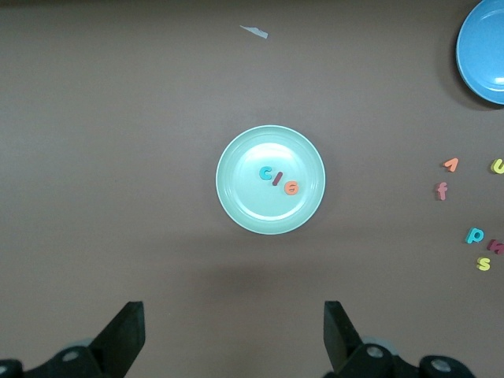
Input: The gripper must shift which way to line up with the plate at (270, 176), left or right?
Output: right
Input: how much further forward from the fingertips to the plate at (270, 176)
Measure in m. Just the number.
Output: 0.407
